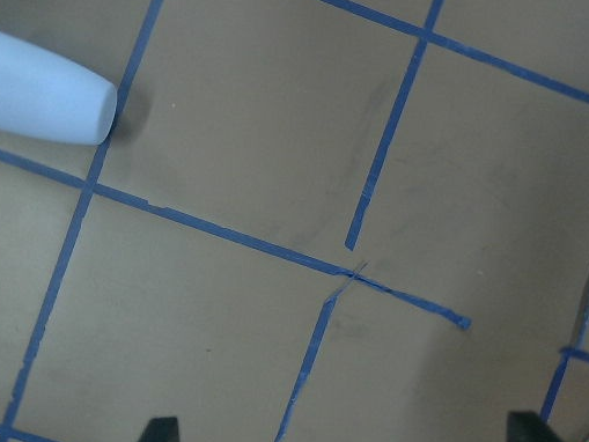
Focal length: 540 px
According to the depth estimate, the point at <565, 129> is 20.3 in from the camera.
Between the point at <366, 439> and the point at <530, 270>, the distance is 8.9 in.
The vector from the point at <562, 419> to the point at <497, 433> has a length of 2.6 in.
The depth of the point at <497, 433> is 20.2 in.
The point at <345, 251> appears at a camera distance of 19.9 in.
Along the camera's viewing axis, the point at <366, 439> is 20.0 in out.
